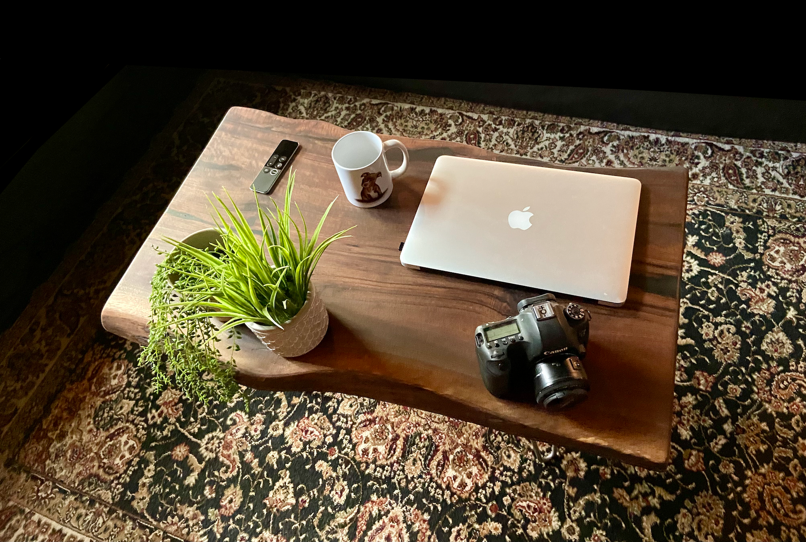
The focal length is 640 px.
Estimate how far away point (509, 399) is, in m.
0.839
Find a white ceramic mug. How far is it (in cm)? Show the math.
Position in the image: (366, 167)
Opposite edges: (356, 131), (376, 204)
Apparent size = √((376 - 356)² + (204 - 131)²) = 76 px
True size ≈ 11.6 cm
Depth = focal length · true size / apparent size = 640 · 11.6 / 76 = 97.7 cm
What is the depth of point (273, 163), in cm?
109.3
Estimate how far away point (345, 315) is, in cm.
93.0
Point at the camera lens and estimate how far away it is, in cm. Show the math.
Position in the image: (560, 382)
Opposite edges: (537, 401), (581, 365)
Apparent size = √((581 - 537)² + (401 - 365)²) = 57 px
True size ≈ 6.8 cm
Depth = focal length · true size / apparent size = 640 · 6.8 / 57 = 76.4 cm
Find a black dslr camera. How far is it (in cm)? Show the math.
Position in the image: (537, 353)
Opposite edges: (479, 364), (587, 344)
Apparent size = √((587 - 479)² + (364 - 344)²) = 110 px
True size ≈ 13.4 cm
Depth = focal length · true size / apparent size = 640 · 13.4 / 110 = 78.0 cm
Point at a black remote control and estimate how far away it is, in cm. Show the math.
Position in the image: (275, 166)
Opposite edges: (257, 191), (293, 141)
Apparent size = √((293 - 257)² + (191 - 141)²) = 62 px
True size ≈ 10.4 cm
Depth = focal length · true size / apparent size = 640 · 10.4 / 62 = 107.4 cm
